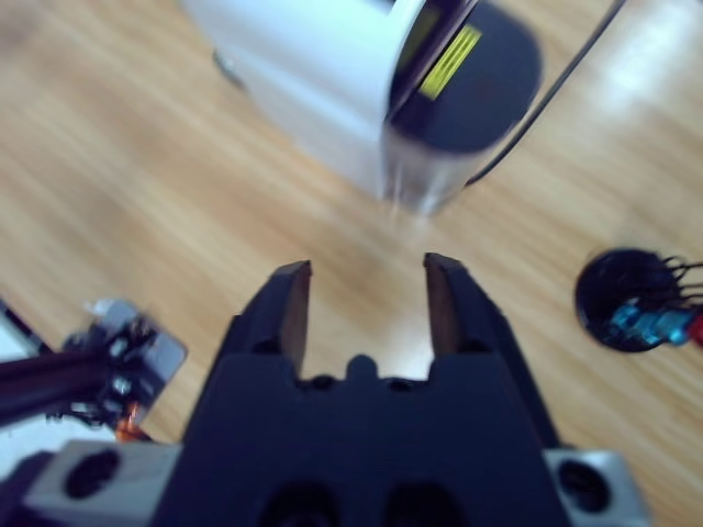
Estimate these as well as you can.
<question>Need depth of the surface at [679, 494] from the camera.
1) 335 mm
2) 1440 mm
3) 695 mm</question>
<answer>1</answer>
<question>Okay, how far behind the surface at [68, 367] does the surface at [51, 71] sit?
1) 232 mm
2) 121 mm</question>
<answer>2</answer>
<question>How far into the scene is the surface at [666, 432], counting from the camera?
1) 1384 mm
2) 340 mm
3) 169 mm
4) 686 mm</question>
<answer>2</answer>
